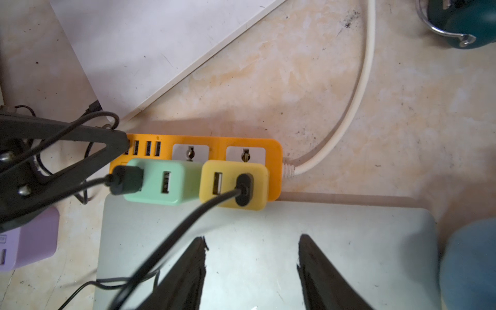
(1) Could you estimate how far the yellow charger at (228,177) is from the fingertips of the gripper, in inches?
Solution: 1.6 inches
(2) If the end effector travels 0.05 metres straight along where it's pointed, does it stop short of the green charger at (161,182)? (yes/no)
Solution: No
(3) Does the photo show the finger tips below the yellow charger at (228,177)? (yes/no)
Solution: Yes
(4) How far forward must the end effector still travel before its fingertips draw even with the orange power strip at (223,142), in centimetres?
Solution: 7.9 centimetres
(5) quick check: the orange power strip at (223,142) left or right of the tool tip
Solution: Left
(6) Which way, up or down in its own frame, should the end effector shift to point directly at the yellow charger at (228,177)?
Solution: Up
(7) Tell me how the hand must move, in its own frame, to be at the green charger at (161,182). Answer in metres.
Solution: Left: 0.056 metres / up: 0.024 metres / forward: 0.026 metres
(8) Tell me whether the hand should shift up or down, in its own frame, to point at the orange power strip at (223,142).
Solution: Up
